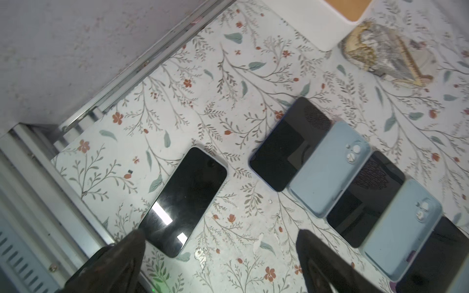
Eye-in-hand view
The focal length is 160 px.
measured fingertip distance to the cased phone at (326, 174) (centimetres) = 25.0
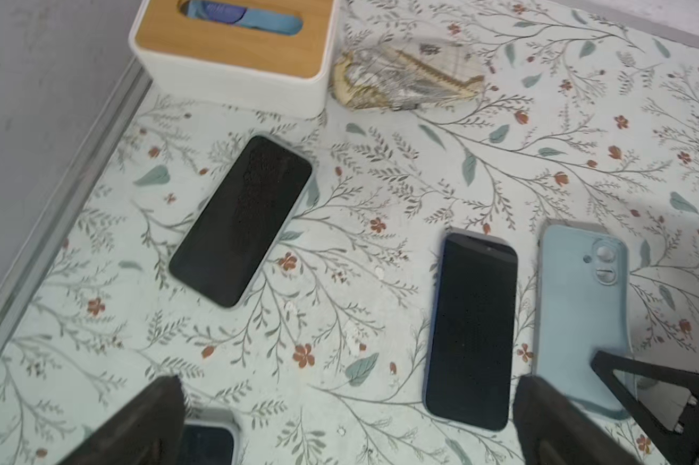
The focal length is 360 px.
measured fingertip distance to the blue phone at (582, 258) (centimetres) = 34.2
